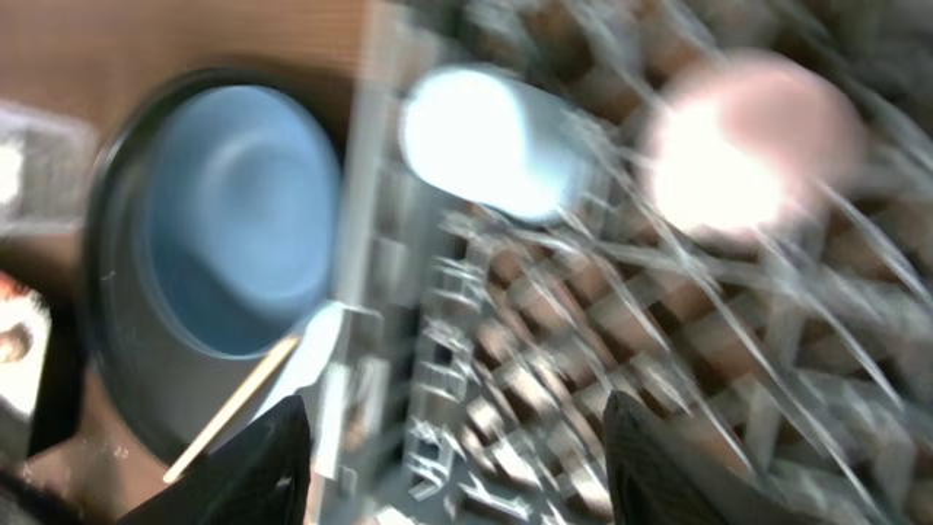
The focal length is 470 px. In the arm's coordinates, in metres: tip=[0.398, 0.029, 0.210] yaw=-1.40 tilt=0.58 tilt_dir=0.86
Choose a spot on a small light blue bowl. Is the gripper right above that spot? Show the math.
Small light blue bowl: pixel (241, 191)
Going straight down, the gripper lands at: (596, 322)
Error right in the image ≈ -0.296 m
Error up in the image ≈ 0.096 m
Image right, in the arm's axes = (cos(yaw), sin(yaw)) = (cos(-1.40), sin(-1.40)) = (0.170, -0.985)
Image up, in the arm's axes = (-sin(yaw), cos(yaw)) = (0.985, 0.170)
Move = error right × image right + error up × image up = -0.296 × (0.170, -0.985) + 0.096 × (0.985, 0.170) = (0.044, 0.308) m
New position = tip + move = (0.398, 0.029) + (0.044, 0.308) = (0.442, 0.337) m
Length of the move = √(0.044² + 0.308²) = 0.311 m
Lined up (within 0.02 m)? 0.311 ≥ 0.02, so no
